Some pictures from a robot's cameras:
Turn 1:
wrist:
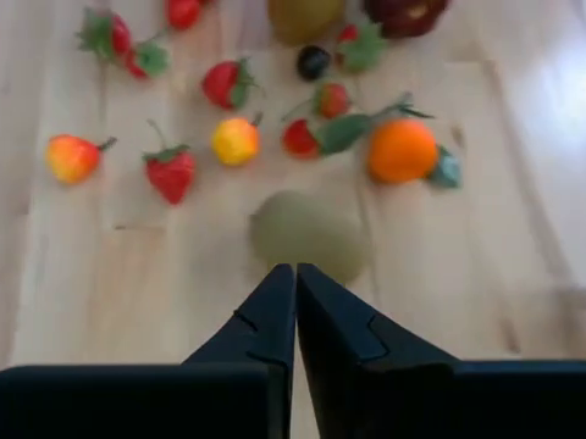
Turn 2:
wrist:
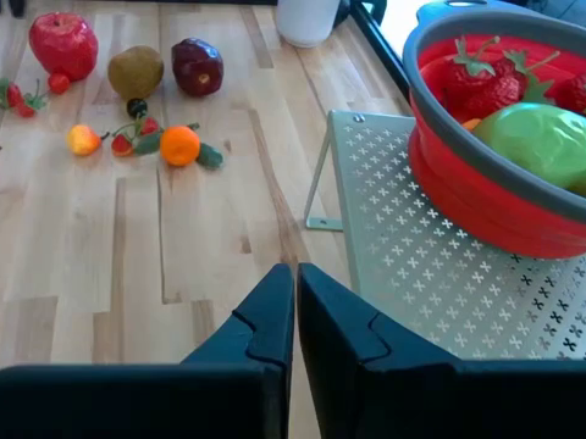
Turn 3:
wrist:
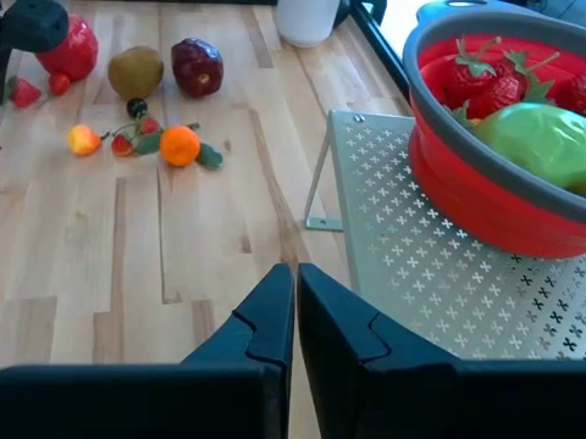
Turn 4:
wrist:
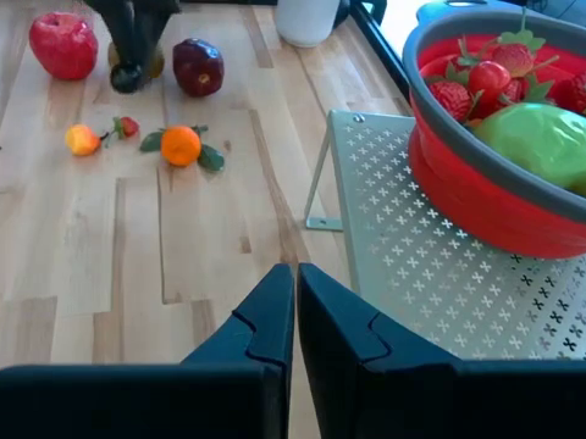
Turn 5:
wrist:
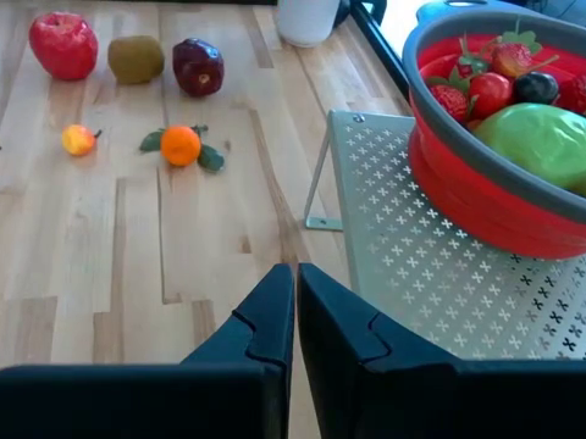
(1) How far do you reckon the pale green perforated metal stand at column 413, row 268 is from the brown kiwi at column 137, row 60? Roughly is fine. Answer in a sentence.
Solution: Measured point to point, the pale green perforated metal stand at column 413, row 268 and the brown kiwi at column 137, row 60 are 42 cm apart.
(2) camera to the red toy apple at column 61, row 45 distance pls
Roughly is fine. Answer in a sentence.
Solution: Seen from the camera, the red toy apple at column 61, row 45 lies at a depth of 46 cm.
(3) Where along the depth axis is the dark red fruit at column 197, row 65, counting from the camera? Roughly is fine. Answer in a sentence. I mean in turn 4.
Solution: The camera is separated from the dark red fruit at column 197, row 65 by 48 cm.
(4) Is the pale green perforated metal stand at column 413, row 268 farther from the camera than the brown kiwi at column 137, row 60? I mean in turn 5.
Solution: nope
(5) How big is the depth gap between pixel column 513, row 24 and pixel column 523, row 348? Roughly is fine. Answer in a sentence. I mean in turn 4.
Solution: From the viewpoint, pixel column 513, row 24 is farther than pixel column 523, row 348 by approximately 8 cm.
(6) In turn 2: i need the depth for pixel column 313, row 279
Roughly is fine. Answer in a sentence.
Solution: The picture puts pixel column 313, row 279 at a depth of 9 cm.
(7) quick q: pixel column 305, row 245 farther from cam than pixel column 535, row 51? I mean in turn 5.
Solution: yep
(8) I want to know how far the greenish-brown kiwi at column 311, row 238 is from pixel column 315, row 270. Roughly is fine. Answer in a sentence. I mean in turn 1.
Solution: As the crow flies, the greenish-brown kiwi at column 311, row 238 to pixel column 315, row 270 is 12 cm.
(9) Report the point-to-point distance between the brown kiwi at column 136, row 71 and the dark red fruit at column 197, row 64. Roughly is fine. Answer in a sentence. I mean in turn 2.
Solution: A straight line from the brown kiwi at column 136, row 71 to the dark red fruit at column 197, row 64 would be 7 cm long.
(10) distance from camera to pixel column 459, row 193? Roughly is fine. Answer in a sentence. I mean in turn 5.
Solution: From the lens, pixel column 459, row 193 is about 24 cm away.
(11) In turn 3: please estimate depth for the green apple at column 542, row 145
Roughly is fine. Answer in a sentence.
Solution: The depth at the green apple at column 542, row 145 is 22 cm.
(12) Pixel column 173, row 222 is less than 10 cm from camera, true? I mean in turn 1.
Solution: nope
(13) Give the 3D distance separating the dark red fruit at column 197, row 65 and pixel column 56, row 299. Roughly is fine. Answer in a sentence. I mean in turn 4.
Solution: Pixel column 56, row 299 lies at a distance from the dark red fruit at column 197, row 65 of about 31 cm.
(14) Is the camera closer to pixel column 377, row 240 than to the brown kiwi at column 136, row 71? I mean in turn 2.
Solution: yep
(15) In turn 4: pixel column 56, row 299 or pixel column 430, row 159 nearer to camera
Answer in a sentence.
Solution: Of pixel column 56, row 299 and pixel column 430, row 159, nearest the camera position is pixel column 430, row 159.
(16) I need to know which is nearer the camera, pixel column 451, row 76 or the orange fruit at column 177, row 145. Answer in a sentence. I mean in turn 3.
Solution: Checking pixel column 451, row 76 against the orange fruit at column 177, row 145, the one with less depth is pixel column 451, row 76.
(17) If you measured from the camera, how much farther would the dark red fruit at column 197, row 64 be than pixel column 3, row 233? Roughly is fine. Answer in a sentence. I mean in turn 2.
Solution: The front-to-back separation from pixel column 3, row 233 back to the dark red fruit at column 197, row 64 is 13 cm.
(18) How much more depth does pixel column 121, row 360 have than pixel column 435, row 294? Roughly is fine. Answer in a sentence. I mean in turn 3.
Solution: How much farther pixel column 121, row 360 is than pixel column 435, row 294 from the camera: 7 cm.
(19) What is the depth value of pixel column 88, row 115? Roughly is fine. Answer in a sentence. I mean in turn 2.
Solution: The distance from the camera to pixel column 88, row 115 comes out to 46 cm.
